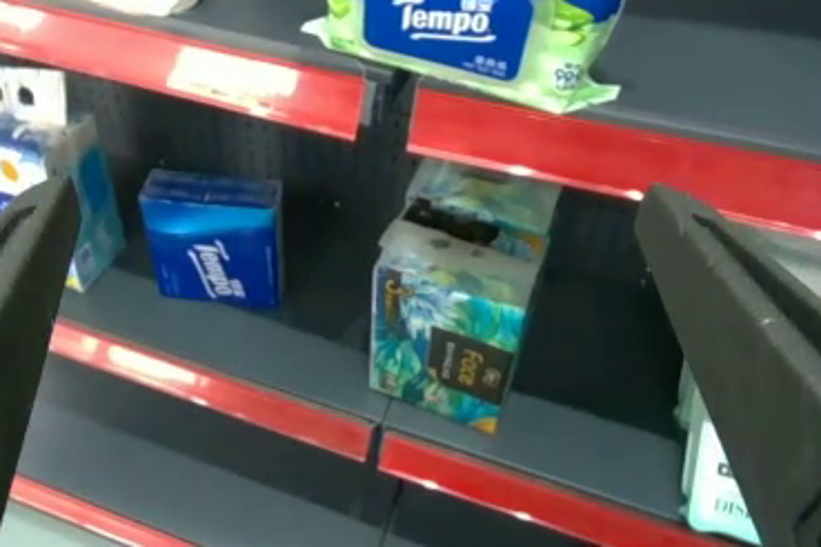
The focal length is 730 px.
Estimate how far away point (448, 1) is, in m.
0.402
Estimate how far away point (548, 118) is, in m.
0.428
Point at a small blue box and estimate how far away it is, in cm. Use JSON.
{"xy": [212, 214], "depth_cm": 77.7}
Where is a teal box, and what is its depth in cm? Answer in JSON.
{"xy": [454, 285], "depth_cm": 61.2}
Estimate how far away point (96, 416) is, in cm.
131.0
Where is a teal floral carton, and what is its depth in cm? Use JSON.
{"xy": [510, 203], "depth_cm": 67.6}
